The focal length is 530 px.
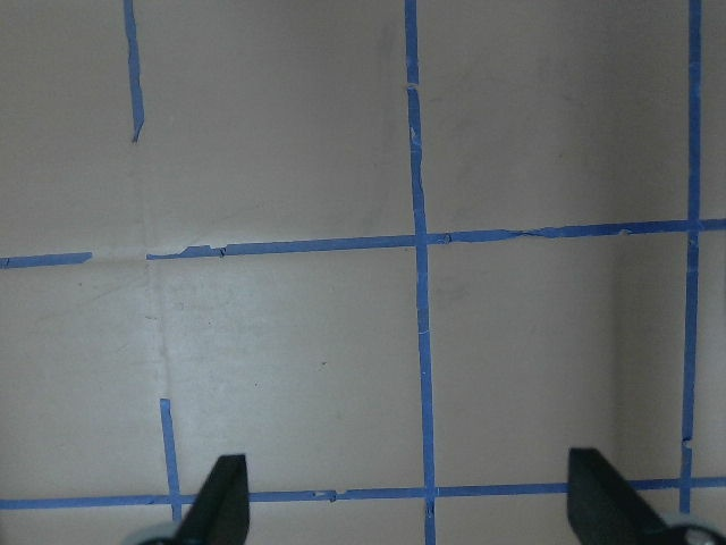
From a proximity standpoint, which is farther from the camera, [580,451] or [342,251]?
[342,251]

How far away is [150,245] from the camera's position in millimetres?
449

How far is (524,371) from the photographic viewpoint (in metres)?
0.448

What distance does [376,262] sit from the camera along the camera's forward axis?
1.455 feet

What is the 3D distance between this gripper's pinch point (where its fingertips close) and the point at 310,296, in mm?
297

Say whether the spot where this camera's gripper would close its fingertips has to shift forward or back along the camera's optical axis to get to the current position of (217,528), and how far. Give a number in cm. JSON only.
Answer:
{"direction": "back", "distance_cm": 4.5}

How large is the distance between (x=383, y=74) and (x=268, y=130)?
0.343ft

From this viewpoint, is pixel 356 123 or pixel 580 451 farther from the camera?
pixel 356 123

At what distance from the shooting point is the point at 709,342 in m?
0.437

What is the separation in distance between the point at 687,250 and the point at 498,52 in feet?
0.734

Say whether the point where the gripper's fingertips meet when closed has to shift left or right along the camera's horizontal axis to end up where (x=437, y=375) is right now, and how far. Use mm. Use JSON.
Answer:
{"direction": "right", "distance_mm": 50}

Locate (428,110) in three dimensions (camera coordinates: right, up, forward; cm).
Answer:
(5.2, 13.2, 42.7)

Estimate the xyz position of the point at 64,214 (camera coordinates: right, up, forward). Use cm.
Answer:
(-25.7, 5.1, 44.8)

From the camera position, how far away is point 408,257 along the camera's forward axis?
17.39 inches

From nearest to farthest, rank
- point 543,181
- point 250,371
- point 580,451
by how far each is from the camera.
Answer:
point 580,451 → point 543,181 → point 250,371

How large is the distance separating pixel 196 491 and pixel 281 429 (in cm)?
9.8

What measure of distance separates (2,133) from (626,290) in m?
0.540

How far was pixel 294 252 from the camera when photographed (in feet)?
1.460

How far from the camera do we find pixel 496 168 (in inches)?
16.95

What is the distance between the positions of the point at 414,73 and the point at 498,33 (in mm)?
73

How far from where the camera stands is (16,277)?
456 mm

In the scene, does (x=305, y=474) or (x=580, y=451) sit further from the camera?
(x=305, y=474)

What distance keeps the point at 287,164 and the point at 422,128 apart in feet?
0.376

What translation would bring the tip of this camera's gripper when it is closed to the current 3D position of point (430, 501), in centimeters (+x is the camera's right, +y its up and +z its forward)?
(4.6, -14.3, 30.5)

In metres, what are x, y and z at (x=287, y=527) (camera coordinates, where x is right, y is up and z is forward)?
(-0.069, -0.228, 0.474)

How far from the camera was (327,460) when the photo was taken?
0.465 metres

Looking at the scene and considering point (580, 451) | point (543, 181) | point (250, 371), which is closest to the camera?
point (580, 451)
